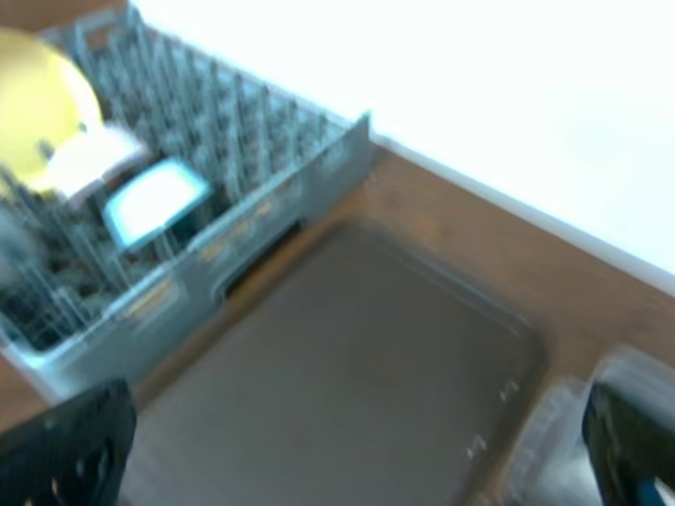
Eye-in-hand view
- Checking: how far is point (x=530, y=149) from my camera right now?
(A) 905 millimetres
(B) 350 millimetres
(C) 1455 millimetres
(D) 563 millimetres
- D
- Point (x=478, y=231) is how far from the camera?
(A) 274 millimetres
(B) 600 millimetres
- B
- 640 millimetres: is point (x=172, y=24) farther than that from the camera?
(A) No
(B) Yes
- B
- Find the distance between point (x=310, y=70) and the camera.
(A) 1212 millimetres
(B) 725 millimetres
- B
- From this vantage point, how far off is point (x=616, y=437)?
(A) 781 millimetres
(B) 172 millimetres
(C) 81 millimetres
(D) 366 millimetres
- C
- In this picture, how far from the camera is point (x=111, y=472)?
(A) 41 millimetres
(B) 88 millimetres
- B
